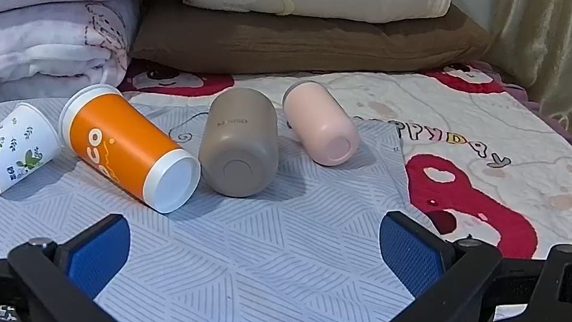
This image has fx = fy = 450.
If a divider were set up midway between the white leaf-print paper cup at column 25, row 141 and the pink cup at column 326, row 130, which compartment would the pink cup at column 326, row 130 end up in, from the camera's view: right or left?
Right
From the camera's view, which side of the pink cup at column 326, row 130 faces away from the white leaf-print paper cup at column 25, row 141, right or left, so a sideways reach there won't hit the white leaf-print paper cup at column 25, row 141?
Right
